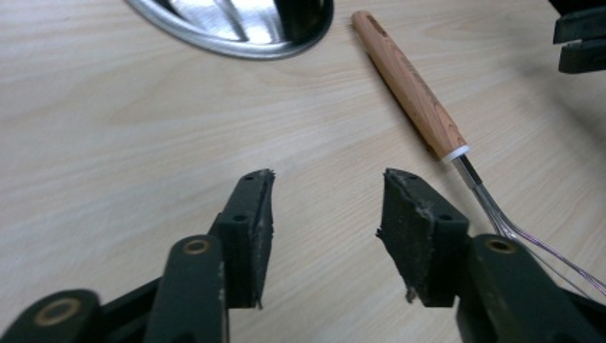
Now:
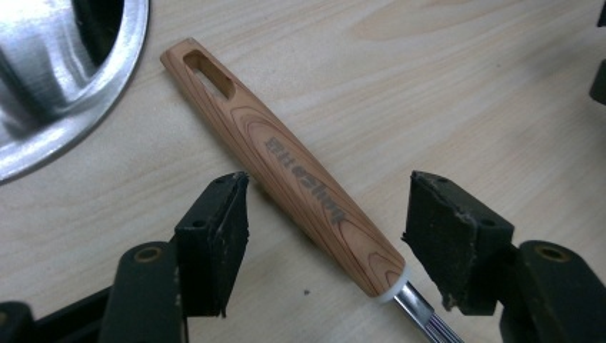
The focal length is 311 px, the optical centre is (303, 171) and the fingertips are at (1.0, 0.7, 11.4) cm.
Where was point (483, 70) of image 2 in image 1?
[493, 64]
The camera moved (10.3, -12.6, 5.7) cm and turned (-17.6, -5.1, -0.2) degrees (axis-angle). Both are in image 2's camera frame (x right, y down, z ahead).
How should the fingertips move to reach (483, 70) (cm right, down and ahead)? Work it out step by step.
Match in image 1: (493, 64)
Lens distortion: small
Corrected for the turn = (493, 64) rotated by (17.6, 5.1, 0.2) degrees = (575, -72)
Parallax in y = -72 - 70 = -142 px
Pixels from centre = -72 - 171 = -243 px
Depth = (focal length × move down - pixels from centre × move ahead) / parallax = (311 × (-12.6) - (-243) × 5.7) / (-142) = (-3918.6 - (-1385.1)) / (-142) = -2533.5 / (-142) = 17.8 cm
Right of the camera = (x - centre x) × depth / focal length = (483 - 303) × 17.8 / 311 = 10.3 cm
Down from the camera = (y - centre y) × depth / focal length = (70 - 171) × 17.8 / 311 = -5.8 cm
From the fingertips = (right, down, depth) - fingertips = (10.3, -5.8, 17.8) - (1.0, 0.7, 11.4) = (9.3, -6.5, 6.4) cm
Between the fingers? no
